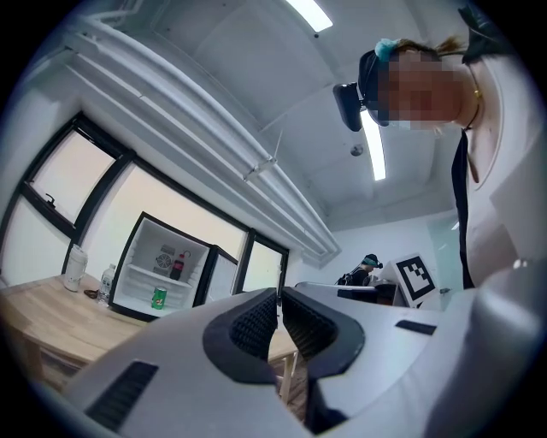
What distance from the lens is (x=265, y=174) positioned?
123.0 cm

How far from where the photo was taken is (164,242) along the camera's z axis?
2.096 feet

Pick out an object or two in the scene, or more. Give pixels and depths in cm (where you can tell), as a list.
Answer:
- dark bottle (178, 266): 63.2 cm
- fridge (141, 252)
- clear water bottle (107, 283)
- pale container (75, 268)
- green can (160, 298)

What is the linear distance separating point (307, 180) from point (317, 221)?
49.60 inches

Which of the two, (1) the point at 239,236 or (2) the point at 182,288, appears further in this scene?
(1) the point at 239,236

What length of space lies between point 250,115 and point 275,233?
1.830 meters

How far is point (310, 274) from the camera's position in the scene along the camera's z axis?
94.95 inches

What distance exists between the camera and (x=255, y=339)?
67mm

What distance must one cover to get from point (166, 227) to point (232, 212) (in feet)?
3.165

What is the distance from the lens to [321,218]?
2.946 meters

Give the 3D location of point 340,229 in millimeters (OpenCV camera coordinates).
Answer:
(1575, 228, 2849)

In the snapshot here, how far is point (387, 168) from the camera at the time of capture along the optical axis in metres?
1.932

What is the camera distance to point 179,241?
2.205 feet

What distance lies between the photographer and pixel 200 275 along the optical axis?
597 mm

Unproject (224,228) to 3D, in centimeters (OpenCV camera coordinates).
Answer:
(-61.3, 10.9, 153.0)

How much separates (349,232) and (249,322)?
314.7 cm

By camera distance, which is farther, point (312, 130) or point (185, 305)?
point (312, 130)

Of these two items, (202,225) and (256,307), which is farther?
(202,225)
